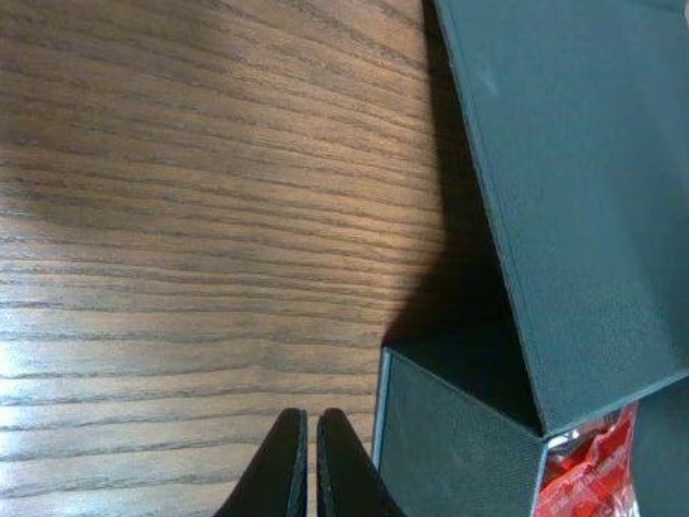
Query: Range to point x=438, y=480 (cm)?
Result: approximately 20.8 cm
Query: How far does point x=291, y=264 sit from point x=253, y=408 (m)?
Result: approximately 0.060 m
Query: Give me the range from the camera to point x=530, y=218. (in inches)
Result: approximately 7.1 in
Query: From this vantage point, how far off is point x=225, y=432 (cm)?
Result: approximately 18.6 cm
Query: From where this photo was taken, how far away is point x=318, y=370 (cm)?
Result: approximately 20.5 cm
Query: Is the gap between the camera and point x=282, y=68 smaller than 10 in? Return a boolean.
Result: true
